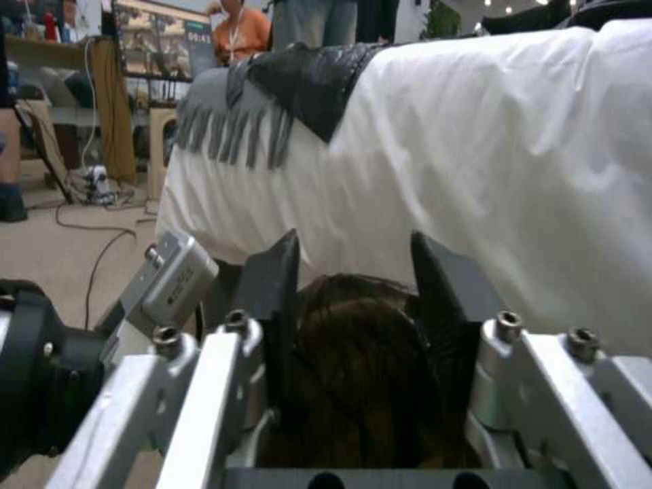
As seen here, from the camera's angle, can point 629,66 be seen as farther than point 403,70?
No

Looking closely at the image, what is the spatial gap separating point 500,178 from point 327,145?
0.244 metres

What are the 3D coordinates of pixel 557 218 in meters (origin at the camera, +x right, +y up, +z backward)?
(0.214, 0.018, -0.302)

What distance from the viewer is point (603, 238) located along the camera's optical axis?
0.925ft

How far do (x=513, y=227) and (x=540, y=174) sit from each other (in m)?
0.044

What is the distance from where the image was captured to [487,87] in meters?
0.334

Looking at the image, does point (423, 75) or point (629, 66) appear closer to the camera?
point (629, 66)

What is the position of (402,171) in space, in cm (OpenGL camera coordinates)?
(9.2, 6.7, -40.0)

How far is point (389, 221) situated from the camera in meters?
0.422

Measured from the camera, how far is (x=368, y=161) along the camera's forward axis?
433 millimetres

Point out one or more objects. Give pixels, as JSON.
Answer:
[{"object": "dark liner", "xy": [360, 354]}]

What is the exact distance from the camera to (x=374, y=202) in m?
0.434

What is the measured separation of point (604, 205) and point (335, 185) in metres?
0.305

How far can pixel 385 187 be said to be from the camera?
418 millimetres

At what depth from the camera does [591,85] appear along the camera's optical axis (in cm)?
28.7

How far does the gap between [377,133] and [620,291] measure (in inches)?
10.61

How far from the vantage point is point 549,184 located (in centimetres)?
30.5

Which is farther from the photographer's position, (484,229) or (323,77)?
(323,77)
